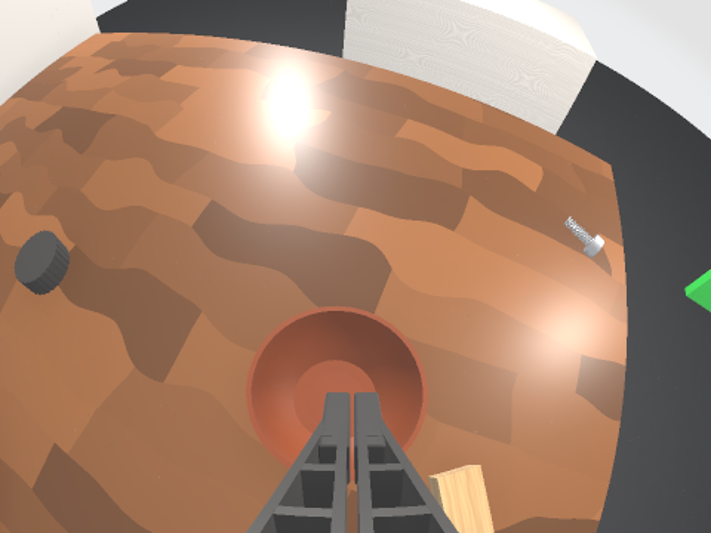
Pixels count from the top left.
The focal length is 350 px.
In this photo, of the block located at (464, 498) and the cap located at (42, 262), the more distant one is the cap.
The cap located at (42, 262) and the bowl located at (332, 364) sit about twenty-six centimetres from each other.
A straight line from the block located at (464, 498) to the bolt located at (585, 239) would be twenty-six centimetres long.
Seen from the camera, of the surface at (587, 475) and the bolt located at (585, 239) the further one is the bolt located at (585, 239).
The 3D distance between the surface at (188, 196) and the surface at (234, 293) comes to eleven centimetres.
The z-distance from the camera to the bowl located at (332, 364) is twenty-three centimetres.
